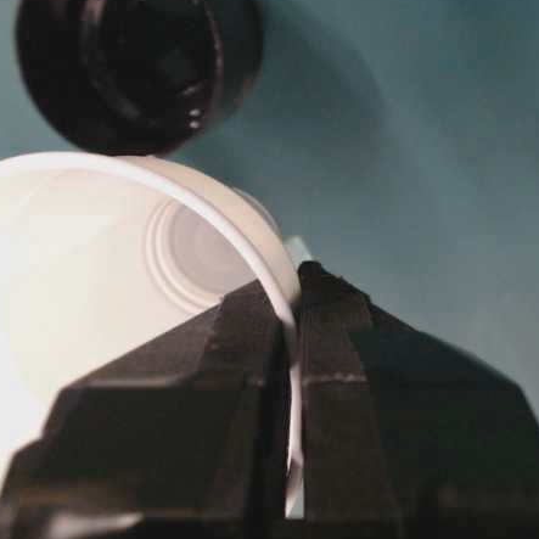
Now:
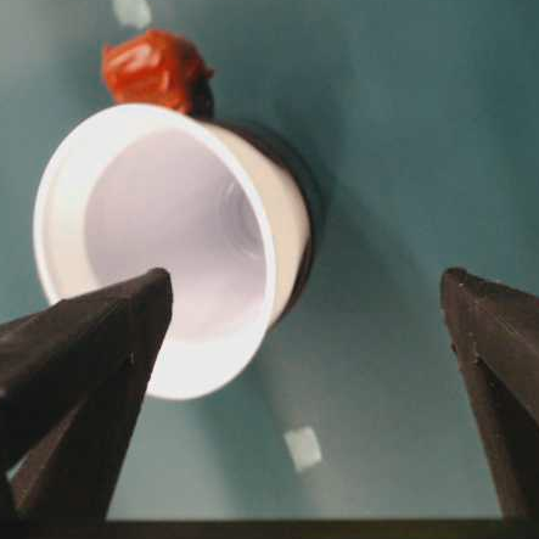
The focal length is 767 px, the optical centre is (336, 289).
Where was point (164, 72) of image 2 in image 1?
out of view
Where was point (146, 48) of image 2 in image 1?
out of view
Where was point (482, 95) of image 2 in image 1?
out of view
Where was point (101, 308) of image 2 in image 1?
on the gripper
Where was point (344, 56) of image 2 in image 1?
out of view
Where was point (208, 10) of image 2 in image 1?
out of view
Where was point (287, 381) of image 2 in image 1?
[271, 200]
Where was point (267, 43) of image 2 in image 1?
out of view
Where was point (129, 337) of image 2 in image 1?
on the gripper
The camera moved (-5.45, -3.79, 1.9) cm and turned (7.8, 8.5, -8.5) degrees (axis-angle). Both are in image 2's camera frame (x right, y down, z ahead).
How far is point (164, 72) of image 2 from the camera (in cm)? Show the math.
Match in image 1: out of view, so can't triangulate
Depth ≈ 22.1 cm
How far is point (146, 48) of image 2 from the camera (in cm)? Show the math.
Match in image 1: out of view, so can't triangulate
Depth ≈ 22.0 cm
